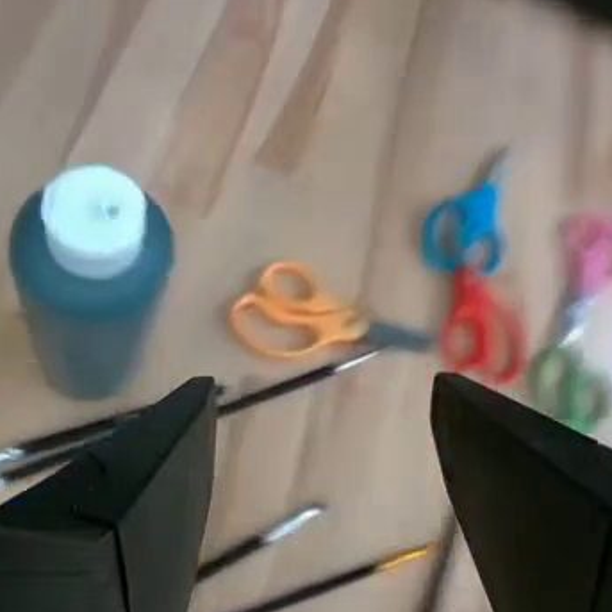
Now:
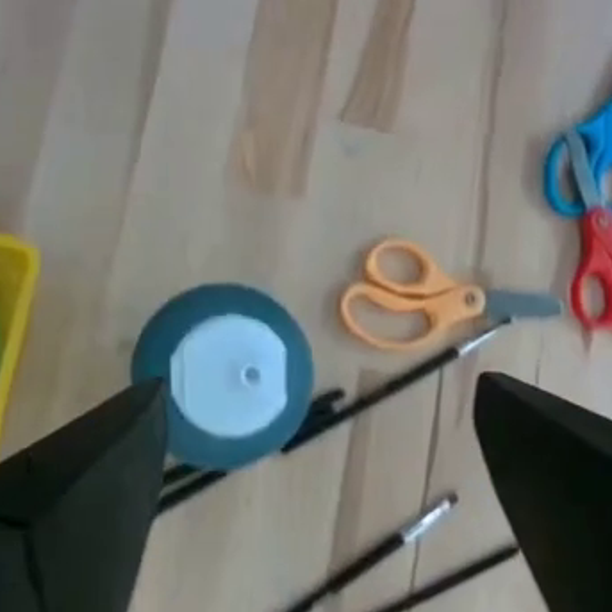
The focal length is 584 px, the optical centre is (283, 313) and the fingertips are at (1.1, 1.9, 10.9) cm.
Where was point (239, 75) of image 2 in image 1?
[171, 113]
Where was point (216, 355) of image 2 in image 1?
[80, 195]
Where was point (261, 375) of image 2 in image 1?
[120, 212]
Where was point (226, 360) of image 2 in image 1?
[89, 198]
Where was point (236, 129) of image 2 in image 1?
[160, 153]
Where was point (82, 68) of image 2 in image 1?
[34, 82]
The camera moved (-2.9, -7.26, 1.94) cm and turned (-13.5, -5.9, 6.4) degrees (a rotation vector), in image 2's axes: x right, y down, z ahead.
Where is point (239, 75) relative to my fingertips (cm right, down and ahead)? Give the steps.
In image 1: (171, 113)
Lens distortion: small
Without the rotation = (171, 113) rotated by (13.5, 5.9, -6.4) degrees = (191, -40)
Parallax in y = -40 - 75 = -115 px
Pixels from centre = -40 - 313 = -353 px
Depth = (focal length * move down - pixels from centre * move ahead) / parallax = (584 * (-7.26) - (-353) * 1.94) / (-115) = (-4239.84 - (-684.82)) / (-115) = -3555.02 / (-115) = 30.9 cm
Right of the camera = (x - centre x) * depth / focal length = (239 - 283) * 30.9 / 584 = -2.3 cm
Down from the camera = (y - centre y) * depth / focal length = (75 - 313) * 30.9 / 584 = -12.6 cm
From the fingertips = (right, down, depth) - fingertips = (-2.3, -12.6, 30.9) - (1.1, 1.9, 10.9) = (-3.4, -14.5, 20.0) cm
Between the fingers? no
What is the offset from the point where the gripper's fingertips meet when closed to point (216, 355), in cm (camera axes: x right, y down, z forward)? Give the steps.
In image 1: (80, 195)
Lens distortion: small
Without the rotation = (80, 195) rotated by (13.5, 5.9, -6.4) degrees = (113, 70)
Parallax in y = 70 - 355 = -285 px
Pixels from centre = 70 - 313 = -243 px
Depth = (focal length * move down - pixels from centre * move ahead) / parallax = (584 * (-7.26) - (-243) * 1.94) / (-285) = (-4239.84 - (-471.42)) / (-285) = -3768.42 / (-285) = 13.2 cm
Right of the camera = (x - centre x) * depth / focal length = (216 - 283) * 13.2 / 584 = -1.5 cm
Down from the camera = (y - centre y) * depth / focal length = (355 - 313) * 13.2 / 584 = 0.9 cm
From the fingertips = (right, down, depth) - fingertips = (-1.5, 0.9, 13.2) - (1.1, 1.9, 10.9) = (-2.6, -1.0, 2.3) cm
Between the fingers? no
